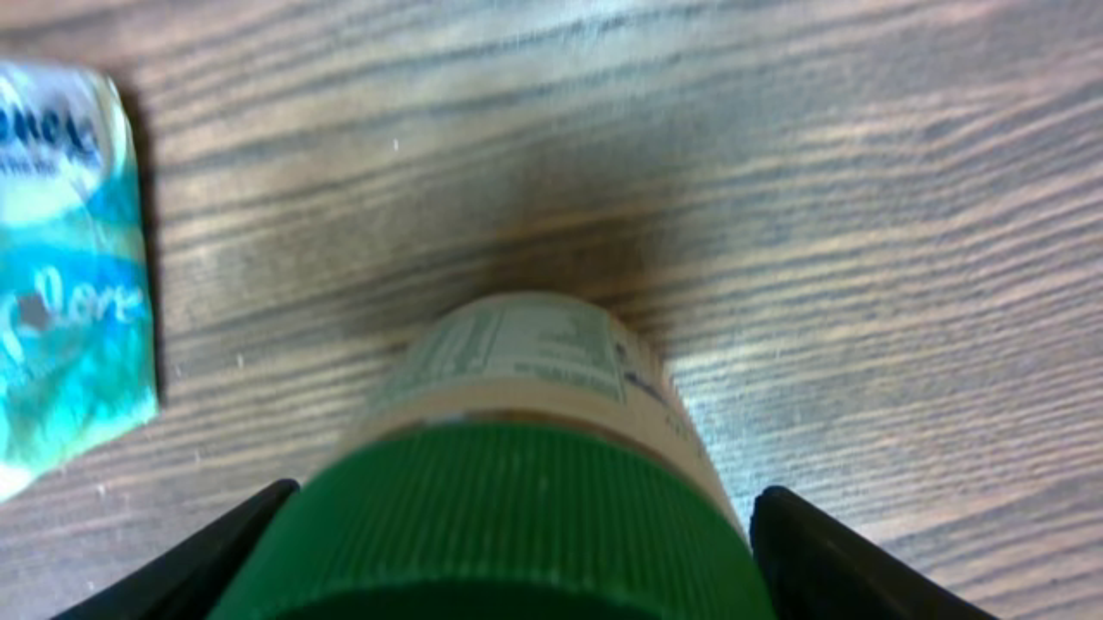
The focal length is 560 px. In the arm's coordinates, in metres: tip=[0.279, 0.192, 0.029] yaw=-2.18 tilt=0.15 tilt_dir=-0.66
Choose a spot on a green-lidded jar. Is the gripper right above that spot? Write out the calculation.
Green-lidded jar: pixel (583, 507)
Going straight down, the gripper lands at: (545, 413)
Gap right in the image ~ 0.004 m
Gap up in the image ~ 0.024 m (measured parallel to the ground, though from here the point appears below the landing spot)
Image right, in the arm's axes = (cos(yaw), sin(yaw)) = (cos(-2.18), sin(-2.18)) = (-0.572, -0.820)
Image up, in the arm's axes = (-sin(yaw), cos(yaw)) = (0.820, -0.572)
Move = gap right * image right + gap up * image up = 0.004 * (-0.572, -0.820) + 0.024 * (0.820, -0.572) = (0.017, -0.017) m
Target = tip + move = (0.279, 0.192) + (0.017, -0.017) = (0.296, 0.175) m
Distance to move = sqrt(0.017**2 + (-0.017)**2) = 0.024 m
Lined up (within 0.02 m)? 0.024 >= 0.02, so no
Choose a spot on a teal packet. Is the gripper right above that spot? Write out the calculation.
Teal packet: pixel (78, 386)
Going straight down, the gripper lands at: (545, 413)
Gap right in the image ~ -0.091 m
Gap up in the image ~ 0.015 m
Image right, in the arm's axes = (cos(yaw), sin(yaw)) = (cos(-2.18), sin(-2.18)) = (-0.572, -0.820)
Image up, in the arm's axes = (-sin(yaw), cos(yaw)) = (0.820, -0.572)
Move = gap right * image right + gap up * image up = -0.091 * (-0.572, -0.820) + 0.015 * (0.820, -0.572) = (0.064, 0.066) m
Target = tip + move = (0.279, 0.192) + (0.064, 0.066) = (0.343, 0.258) m
Distance to move = sqrt(0.064**2 + 0.066**2) = 0.092 m
Lined up (within 0.02 m)? 0.092 >= 0.02, so no
